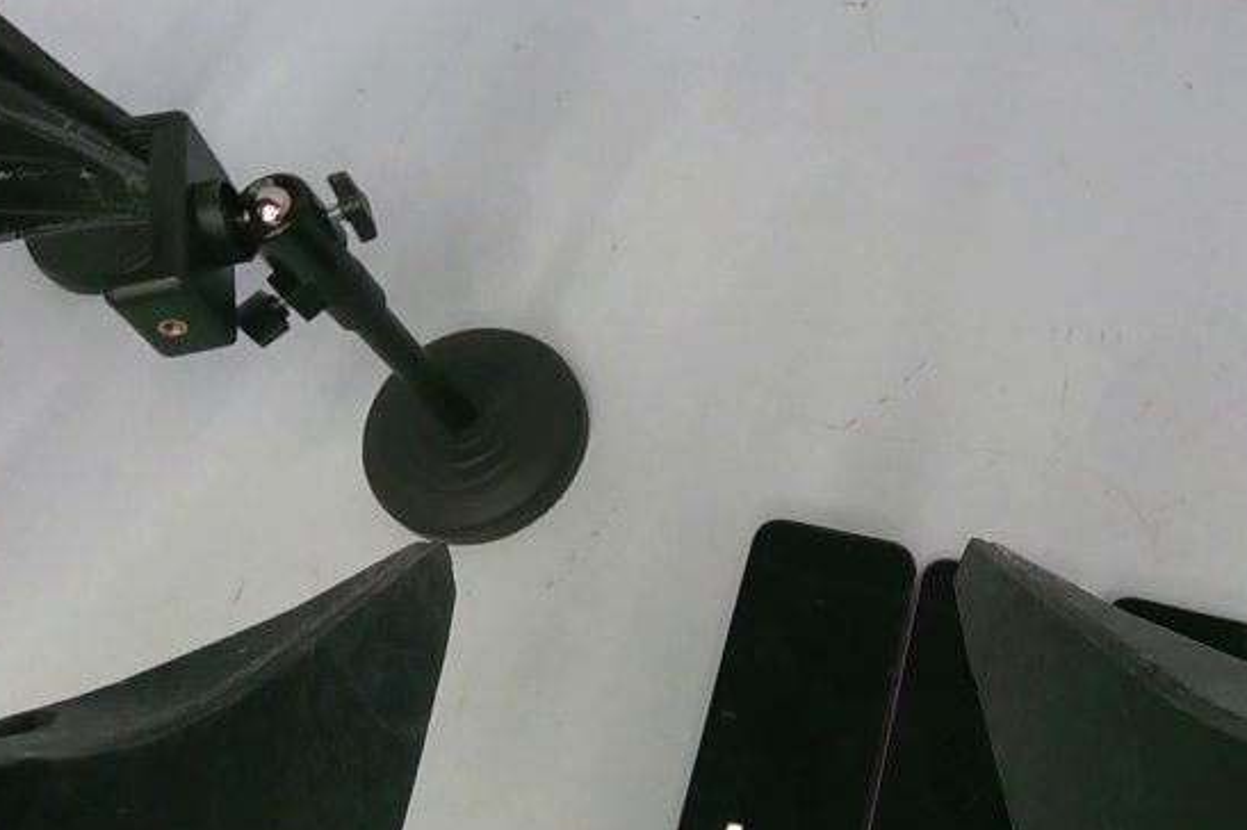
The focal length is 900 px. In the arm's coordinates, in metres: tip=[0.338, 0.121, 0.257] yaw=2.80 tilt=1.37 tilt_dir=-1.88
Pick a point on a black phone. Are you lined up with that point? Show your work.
Black phone: at (773, 819)
Where the gripper would land if it went straight down: (798, 767)
Error right in the picture ≈ -0.010 m
Error up in the picture ≈ -0.019 m
Picture right, in the arm's axes = (cos(yaw), sin(yaw)) = (cos(2.80), sin(2.80)) = (-0.942, 0.335)
Picture up, in the arm's axes = (-sin(yaw), cos(yaw)) = (-0.335, -0.942)
Move = error right × picture right + error up × picture up = -0.010 × (-0.942, 0.335) + (-0.019) × (-0.335, -0.942) = (0.016, 0.015) m
Target = tip + move = (0.338, 0.121) + (0.016, 0.015) = (0.354, 0.136) m
Length of the move = √(0.016² + 0.015²) = 0.022 m
Lined up (within 0.02 m)? 0.022 ≥ 0.02, so no
